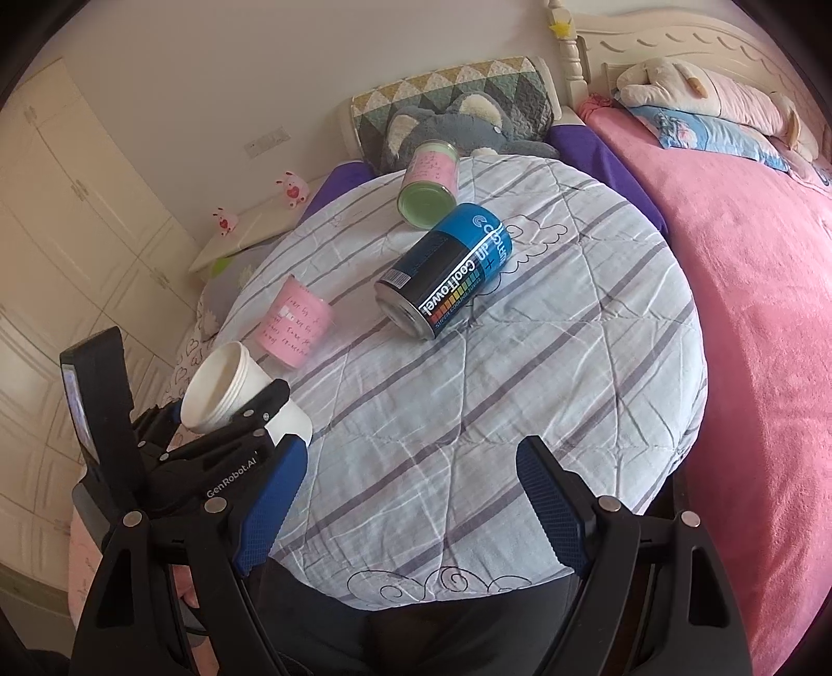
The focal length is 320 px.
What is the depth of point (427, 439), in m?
0.212
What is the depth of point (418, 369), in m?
0.247
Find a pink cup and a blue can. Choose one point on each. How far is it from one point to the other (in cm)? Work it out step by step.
Pink cup: at (299, 317), depth ≈ 25.8 cm
Blue can: at (426, 287), depth ≈ 22.0 cm
Gap across the image ≈ 10.5 cm
Depth gap = 25.8 − 22.0 = 3.8 cm
Straight-line distance = √(gap across the image² + depth gap²) = √(10.5² + 3.8²) = 11.2 cm
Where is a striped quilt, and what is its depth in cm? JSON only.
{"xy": [579, 348], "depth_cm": 20.3}
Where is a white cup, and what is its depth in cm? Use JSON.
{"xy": [235, 381], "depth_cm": 17.6}
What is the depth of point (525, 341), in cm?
22.3
